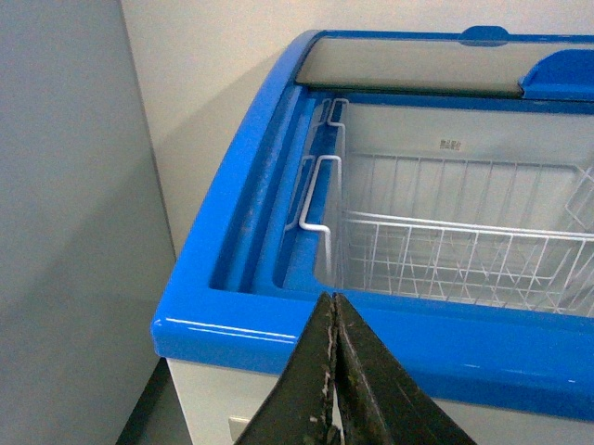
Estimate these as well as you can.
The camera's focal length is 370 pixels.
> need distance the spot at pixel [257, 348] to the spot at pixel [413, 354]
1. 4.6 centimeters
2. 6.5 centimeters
2.
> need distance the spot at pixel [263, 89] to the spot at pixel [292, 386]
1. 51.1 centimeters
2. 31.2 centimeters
2.
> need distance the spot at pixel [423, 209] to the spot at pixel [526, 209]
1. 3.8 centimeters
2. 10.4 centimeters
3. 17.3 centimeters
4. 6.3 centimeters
3.
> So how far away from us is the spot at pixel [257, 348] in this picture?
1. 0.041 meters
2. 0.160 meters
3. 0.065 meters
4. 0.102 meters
2.
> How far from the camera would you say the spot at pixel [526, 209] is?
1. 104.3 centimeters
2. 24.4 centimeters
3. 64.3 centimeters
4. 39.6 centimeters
3.
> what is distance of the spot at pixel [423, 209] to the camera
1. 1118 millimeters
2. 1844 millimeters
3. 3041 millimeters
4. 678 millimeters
4.
